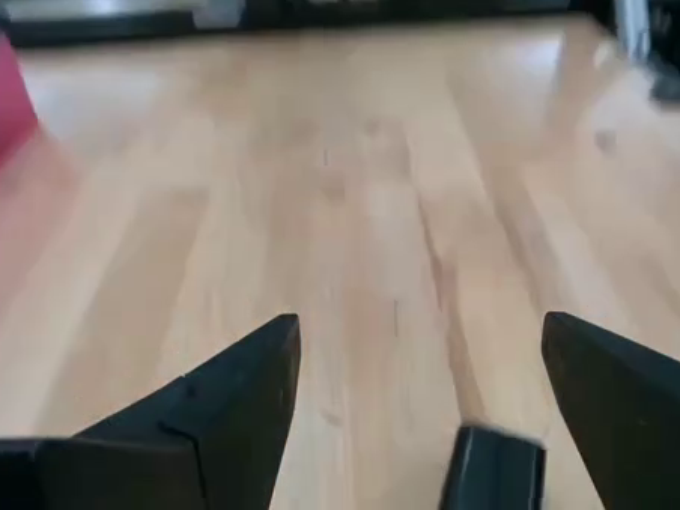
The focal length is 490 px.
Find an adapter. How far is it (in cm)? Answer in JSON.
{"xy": [491, 473], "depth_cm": 18.5}
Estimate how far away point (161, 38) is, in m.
0.548
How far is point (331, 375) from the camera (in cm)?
22.8
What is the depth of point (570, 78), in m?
0.440
